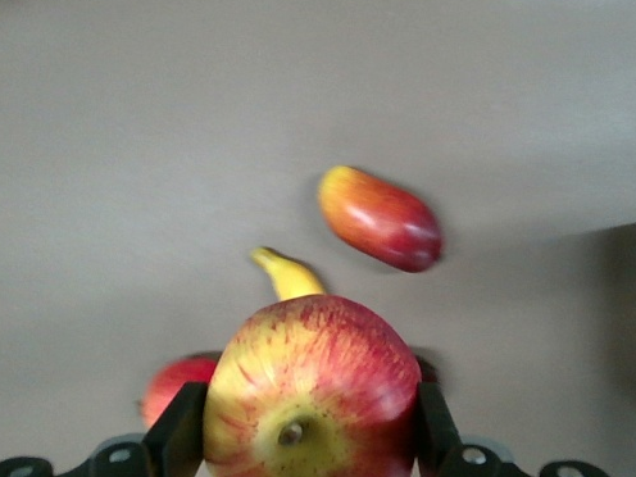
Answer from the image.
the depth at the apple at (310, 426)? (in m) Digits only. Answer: 0.137
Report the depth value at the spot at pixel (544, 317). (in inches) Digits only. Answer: 18.1
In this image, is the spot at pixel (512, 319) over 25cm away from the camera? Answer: Yes
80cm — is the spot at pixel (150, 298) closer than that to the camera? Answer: Yes
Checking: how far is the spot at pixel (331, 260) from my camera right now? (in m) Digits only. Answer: 0.472
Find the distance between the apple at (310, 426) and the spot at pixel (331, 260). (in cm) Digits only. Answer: 33.7
